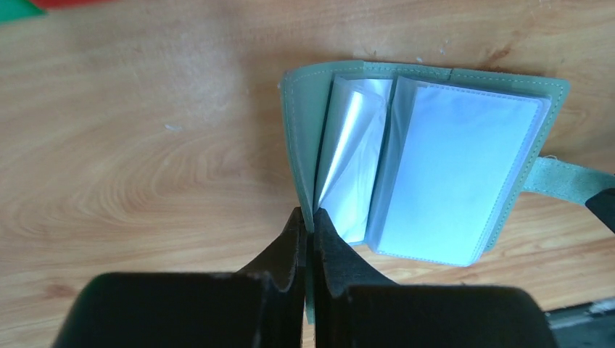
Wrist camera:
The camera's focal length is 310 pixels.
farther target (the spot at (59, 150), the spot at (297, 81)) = The spot at (59, 150).
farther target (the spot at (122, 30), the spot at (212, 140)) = The spot at (212, 140).
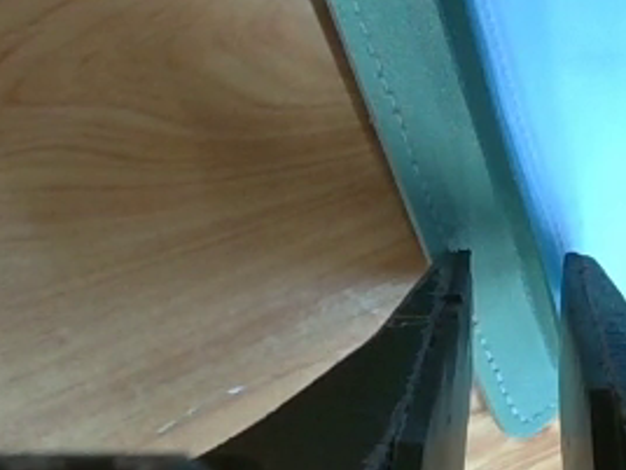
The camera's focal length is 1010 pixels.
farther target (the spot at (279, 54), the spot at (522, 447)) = The spot at (522, 447).
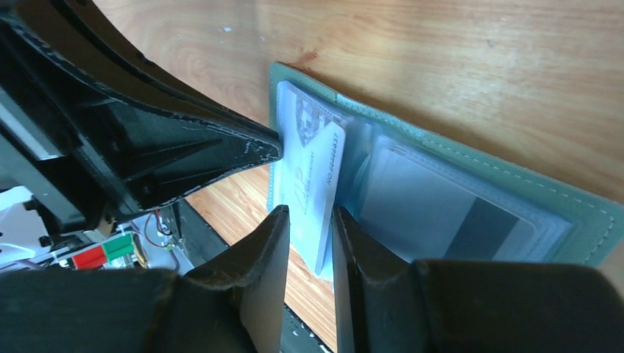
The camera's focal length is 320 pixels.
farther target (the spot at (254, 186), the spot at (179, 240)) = The spot at (179, 240).
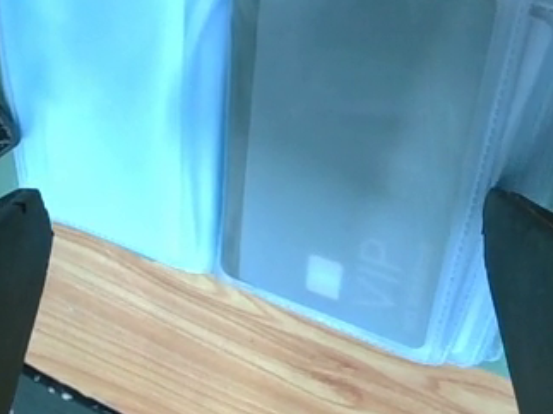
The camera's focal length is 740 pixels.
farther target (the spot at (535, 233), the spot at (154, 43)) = The spot at (154, 43).
